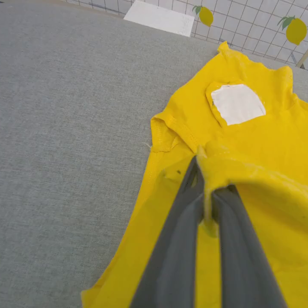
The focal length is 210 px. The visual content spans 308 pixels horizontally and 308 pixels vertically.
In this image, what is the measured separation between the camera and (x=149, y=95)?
249 mm

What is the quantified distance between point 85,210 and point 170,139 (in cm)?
9.9

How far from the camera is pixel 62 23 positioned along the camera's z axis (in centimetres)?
31.9

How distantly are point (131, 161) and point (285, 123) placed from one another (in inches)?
7.42

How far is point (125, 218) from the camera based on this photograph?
18.5cm

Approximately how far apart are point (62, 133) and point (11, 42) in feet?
0.56

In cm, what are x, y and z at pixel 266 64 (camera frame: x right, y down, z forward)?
(18.4, -15.0, 31.2)

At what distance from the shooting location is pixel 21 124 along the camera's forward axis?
0.23 meters

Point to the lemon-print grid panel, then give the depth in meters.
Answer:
[259, 21], 0.673 meters

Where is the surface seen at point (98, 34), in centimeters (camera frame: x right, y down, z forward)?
(-7.8, -16.9, 30.7)

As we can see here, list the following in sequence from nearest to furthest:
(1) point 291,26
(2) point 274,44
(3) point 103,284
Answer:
(3) point 103,284 → (1) point 291,26 → (2) point 274,44

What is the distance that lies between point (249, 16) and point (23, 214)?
85.0cm

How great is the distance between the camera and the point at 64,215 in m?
0.19

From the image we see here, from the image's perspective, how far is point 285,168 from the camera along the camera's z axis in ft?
0.66

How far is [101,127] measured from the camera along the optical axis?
0.741ft

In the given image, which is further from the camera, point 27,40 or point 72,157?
point 27,40

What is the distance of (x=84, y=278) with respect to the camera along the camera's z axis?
0.17 meters
